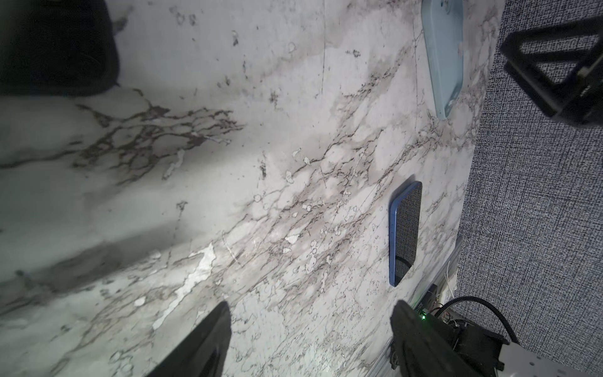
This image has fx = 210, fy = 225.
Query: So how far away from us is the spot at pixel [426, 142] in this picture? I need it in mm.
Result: Around 293 mm.
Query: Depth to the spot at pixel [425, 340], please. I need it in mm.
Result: It's 65 mm away.
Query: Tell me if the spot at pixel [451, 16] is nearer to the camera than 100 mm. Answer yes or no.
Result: No.
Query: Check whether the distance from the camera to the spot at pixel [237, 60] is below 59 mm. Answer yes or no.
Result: No.
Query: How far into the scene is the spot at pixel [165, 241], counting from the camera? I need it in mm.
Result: Estimated at 107 mm.
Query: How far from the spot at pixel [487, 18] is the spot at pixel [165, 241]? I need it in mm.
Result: Just about 522 mm.
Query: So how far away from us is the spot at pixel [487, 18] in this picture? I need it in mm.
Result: Its depth is about 344 mm.
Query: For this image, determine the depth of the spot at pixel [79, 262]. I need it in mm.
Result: The camera is 87 mm from the spot at pixel [79, 262].
